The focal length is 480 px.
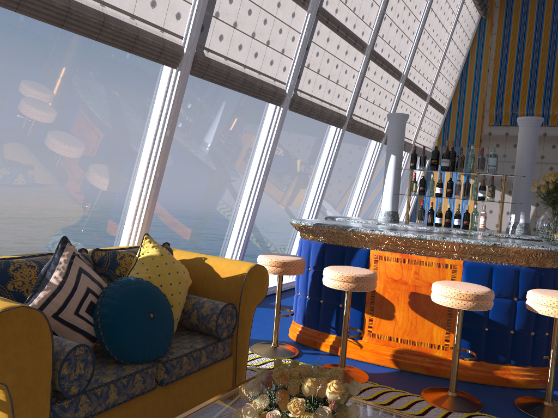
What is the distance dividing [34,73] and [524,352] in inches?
890

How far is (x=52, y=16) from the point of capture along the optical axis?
2.71 metres

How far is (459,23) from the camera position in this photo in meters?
8.74

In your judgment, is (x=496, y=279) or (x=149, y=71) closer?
(x=496, y=279)

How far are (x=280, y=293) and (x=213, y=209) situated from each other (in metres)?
21.9

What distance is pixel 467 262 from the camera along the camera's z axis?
3.60 m

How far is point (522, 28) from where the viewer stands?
9.15 metres

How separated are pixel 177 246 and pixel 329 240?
2181 cm

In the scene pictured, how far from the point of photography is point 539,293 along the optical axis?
313 cm

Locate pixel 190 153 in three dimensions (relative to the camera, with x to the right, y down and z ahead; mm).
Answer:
(-4996, -3079, 24398)

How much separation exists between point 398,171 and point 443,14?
14.0 feet

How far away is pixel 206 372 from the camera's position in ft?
8.88

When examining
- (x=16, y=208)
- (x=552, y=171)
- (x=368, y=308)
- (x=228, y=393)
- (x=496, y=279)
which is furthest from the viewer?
(x=16, y=208)

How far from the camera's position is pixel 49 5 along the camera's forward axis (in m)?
2.67

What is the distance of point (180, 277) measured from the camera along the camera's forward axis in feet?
9.13

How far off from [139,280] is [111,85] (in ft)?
72.9

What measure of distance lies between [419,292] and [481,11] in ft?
24.8

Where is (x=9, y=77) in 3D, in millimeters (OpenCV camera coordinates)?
(-11726, -5751, 20247)

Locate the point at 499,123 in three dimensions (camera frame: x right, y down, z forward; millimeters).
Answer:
(4104, -1778, 9448)

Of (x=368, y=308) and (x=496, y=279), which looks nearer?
(x=496, y=279)

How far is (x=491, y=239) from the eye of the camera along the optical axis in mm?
3734

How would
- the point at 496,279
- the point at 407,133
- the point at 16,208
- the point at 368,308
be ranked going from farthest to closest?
the point at 16,208, the point at 407,133, the point at 368,308, the point at 496,279

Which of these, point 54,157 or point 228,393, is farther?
point 54,157
